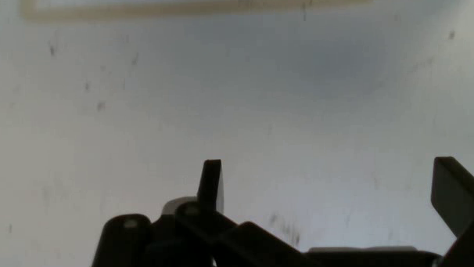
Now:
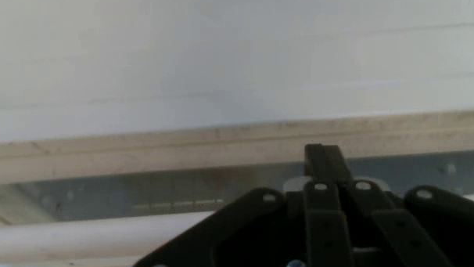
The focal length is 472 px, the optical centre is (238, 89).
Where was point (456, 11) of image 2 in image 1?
out of view
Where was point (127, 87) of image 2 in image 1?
out of view
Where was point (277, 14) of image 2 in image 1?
out of view
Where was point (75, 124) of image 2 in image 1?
out of view
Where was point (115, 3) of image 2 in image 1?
out of view
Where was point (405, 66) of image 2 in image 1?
out of view
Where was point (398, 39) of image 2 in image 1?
out of view
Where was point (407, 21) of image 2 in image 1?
out of view
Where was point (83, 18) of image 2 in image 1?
out of view
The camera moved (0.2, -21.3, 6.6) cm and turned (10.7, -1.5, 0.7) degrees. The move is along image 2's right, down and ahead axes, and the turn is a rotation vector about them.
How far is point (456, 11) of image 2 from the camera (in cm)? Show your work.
In image 1: out of view, so can't triangulate
Depth by eye ~ 31.2 cm
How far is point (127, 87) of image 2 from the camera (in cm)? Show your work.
In image 1: out of view, so can't triangulate
Depth by eye ~ 29.7 cm
